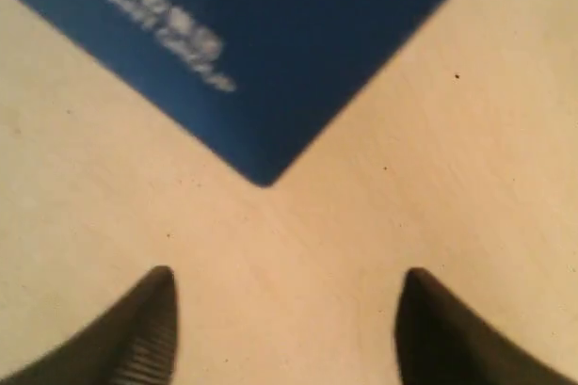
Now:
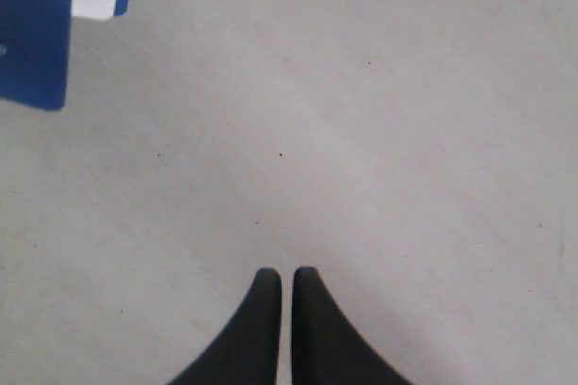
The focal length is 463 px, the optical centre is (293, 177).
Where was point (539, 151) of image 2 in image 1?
out of view
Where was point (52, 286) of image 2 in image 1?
[69, 172]
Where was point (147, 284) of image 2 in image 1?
[202, 206]
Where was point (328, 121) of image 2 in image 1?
[537, 37]
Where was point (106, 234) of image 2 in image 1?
[160, 120]
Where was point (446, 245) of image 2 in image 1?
out of view
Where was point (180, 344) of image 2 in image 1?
[226, 296]
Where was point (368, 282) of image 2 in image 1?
[503, 288]
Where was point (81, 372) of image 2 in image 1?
[89, 295]
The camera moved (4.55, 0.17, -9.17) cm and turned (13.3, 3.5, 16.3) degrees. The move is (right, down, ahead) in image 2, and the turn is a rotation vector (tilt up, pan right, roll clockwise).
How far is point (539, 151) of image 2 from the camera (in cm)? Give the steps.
Match in image 1: out of view, so can't triangulate
Depth by eye ≈ 30.1 cm
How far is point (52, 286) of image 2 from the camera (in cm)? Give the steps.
Match in image 1: (69, 172)
Lens distortion: small
With the camera's turn undone = (69, 172) rotated by (-13.3, -3.5, -16.3) degrees = (47, 355)
Shift in y = 355 − 286 = 69 px
Pixels from centre = 355 − 177 = 178 px
Depth = (focal length × move down − pixels from centre × move ahead) ÷ shift = (463 × 0.17 − 178 × (-9.17)) ÷ 69 = (78.71 − (-1632.26)) ÷ 69 = 1710.97 ÷ 69 = 24.8 cm
